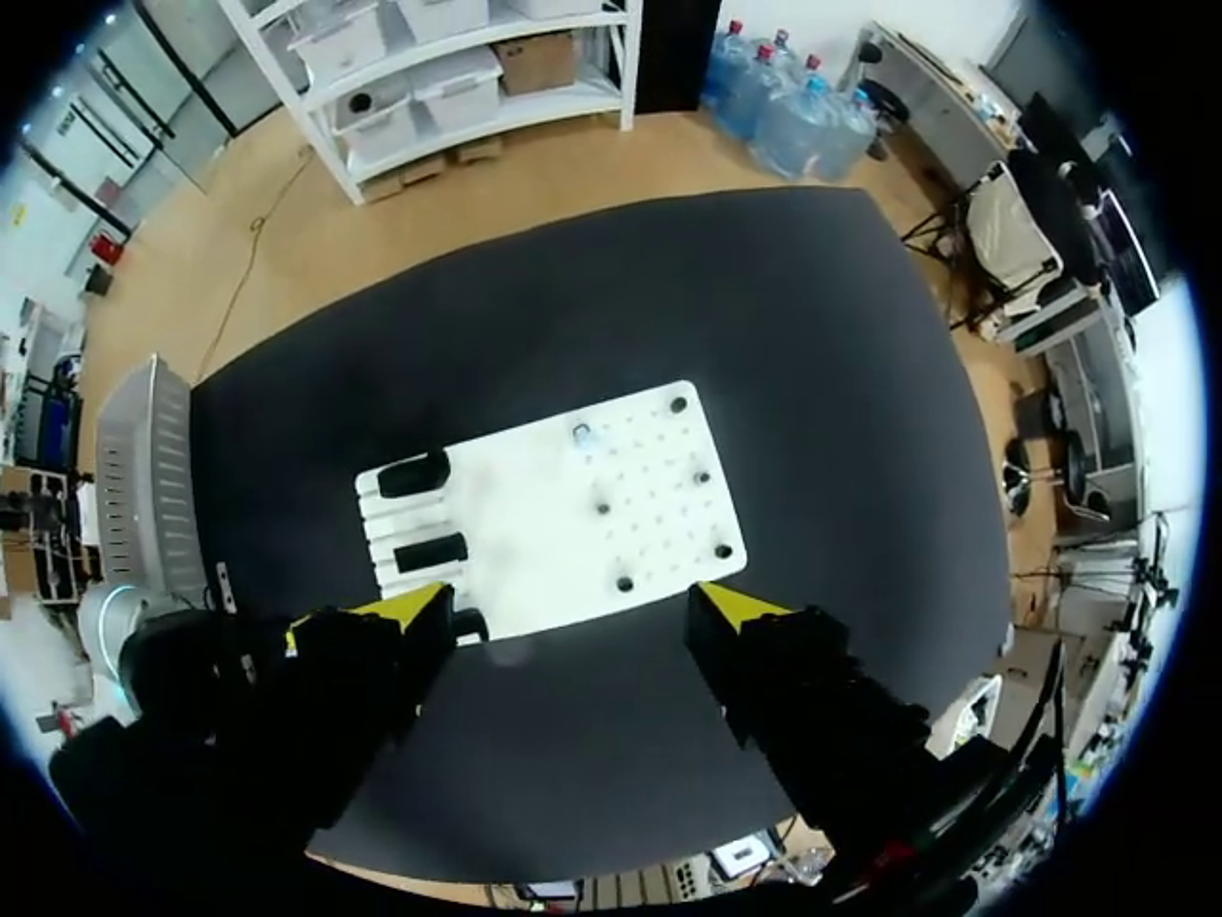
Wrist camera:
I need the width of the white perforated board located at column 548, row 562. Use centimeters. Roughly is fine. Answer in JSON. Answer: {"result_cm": 16}
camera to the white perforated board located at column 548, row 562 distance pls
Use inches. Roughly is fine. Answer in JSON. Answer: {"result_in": 12}
